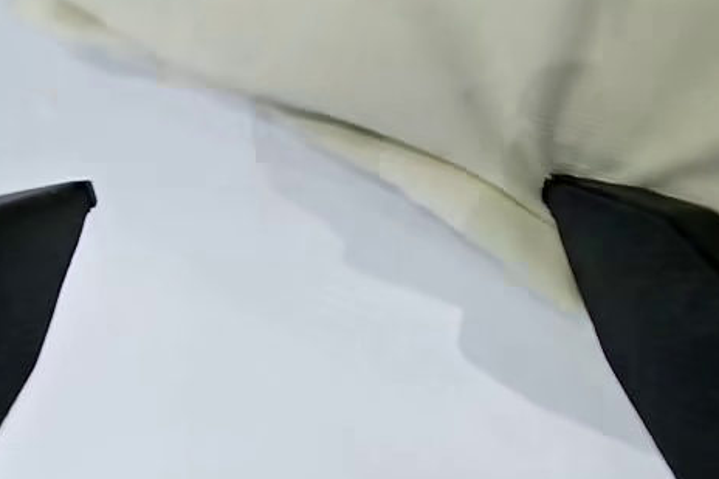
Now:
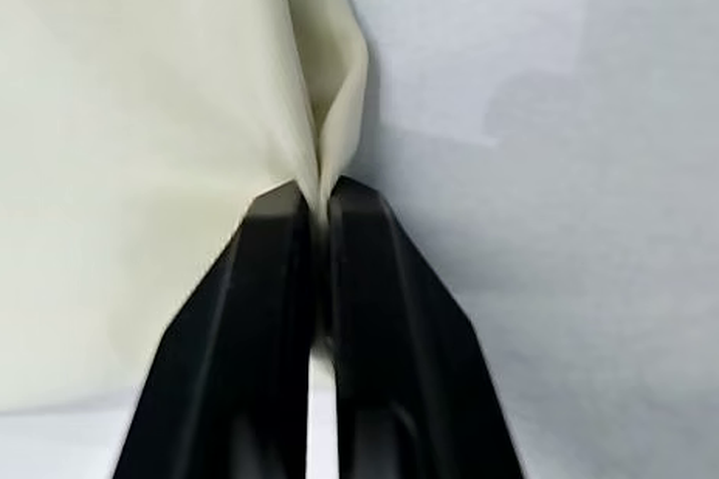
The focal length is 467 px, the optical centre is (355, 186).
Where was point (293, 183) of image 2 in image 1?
moved
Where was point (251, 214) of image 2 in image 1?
moved
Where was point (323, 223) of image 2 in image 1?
moved
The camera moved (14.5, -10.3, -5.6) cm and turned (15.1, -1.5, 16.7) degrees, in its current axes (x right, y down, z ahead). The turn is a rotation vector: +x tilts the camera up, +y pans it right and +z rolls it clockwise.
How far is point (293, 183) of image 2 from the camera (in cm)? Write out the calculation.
In image 1: it moved, so can't triangulate
Depth by eye ≈ 8.3 cm
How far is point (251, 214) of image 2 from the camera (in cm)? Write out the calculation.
In image 1: it moved, so can't triangulate
Depth by eye ≈ 7.3 cm
